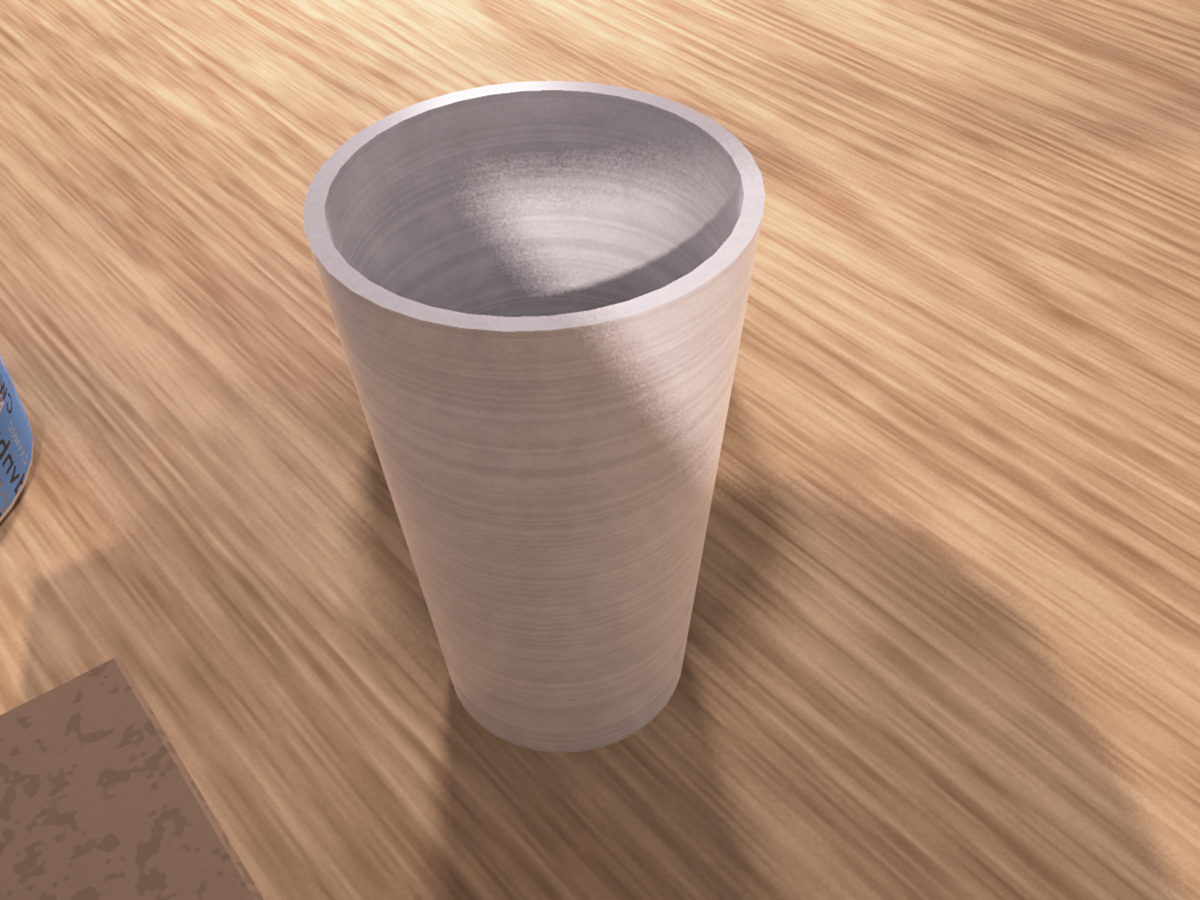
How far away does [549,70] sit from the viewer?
445 mm

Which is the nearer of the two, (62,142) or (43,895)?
(43,895)

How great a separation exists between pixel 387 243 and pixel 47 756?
0.098 m

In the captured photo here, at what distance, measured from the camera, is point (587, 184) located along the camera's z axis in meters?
0.222

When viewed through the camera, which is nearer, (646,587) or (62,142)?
(646,587)

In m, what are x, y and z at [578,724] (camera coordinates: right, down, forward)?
(-0.004, 0.050, 0.239)

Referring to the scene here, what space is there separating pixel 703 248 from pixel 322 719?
0.117 m

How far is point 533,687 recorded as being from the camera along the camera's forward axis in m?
0.230

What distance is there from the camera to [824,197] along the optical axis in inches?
15.07

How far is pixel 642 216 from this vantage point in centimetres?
22.1

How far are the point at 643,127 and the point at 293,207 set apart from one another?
0.659ft

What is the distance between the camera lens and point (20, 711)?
0.493ft

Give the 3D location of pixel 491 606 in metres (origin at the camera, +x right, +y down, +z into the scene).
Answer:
(-0.018, 0.025, 0.214)

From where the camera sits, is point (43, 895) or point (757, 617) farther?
point (757, 617)

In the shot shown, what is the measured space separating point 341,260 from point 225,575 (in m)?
0.123

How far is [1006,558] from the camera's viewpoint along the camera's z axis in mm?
279

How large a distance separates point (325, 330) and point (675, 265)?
0.148 meters

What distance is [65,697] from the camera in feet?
0.497

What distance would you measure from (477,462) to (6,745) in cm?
7.0

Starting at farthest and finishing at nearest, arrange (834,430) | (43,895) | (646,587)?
(834,430) > (646,587) > (43,895)

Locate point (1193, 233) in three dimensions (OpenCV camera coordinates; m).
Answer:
(0.164, -0.060, 0.365)

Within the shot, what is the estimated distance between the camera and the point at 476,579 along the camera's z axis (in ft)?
0.688

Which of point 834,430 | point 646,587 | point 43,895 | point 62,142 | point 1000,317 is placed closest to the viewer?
point 43,895
